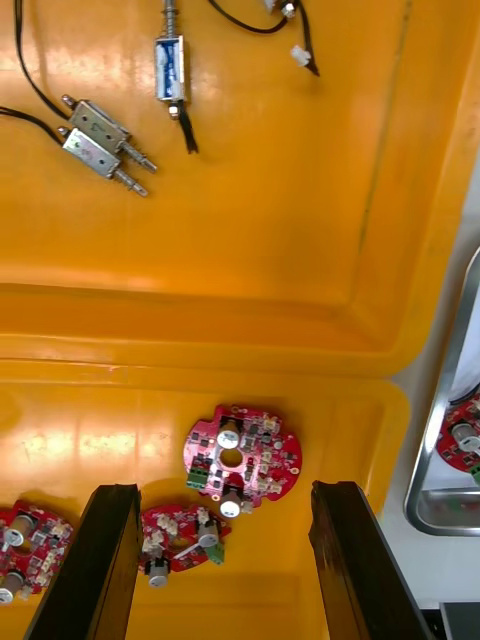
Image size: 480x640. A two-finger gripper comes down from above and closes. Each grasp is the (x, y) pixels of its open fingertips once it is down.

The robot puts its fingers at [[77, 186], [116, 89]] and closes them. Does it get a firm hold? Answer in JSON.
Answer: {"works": true}

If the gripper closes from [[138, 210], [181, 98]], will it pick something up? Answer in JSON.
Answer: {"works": false, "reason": "slips"}

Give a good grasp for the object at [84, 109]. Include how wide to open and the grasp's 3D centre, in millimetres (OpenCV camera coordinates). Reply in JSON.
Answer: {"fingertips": [[86, 186], [132, 107]], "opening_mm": 52, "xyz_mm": [-71, -94, 227]}

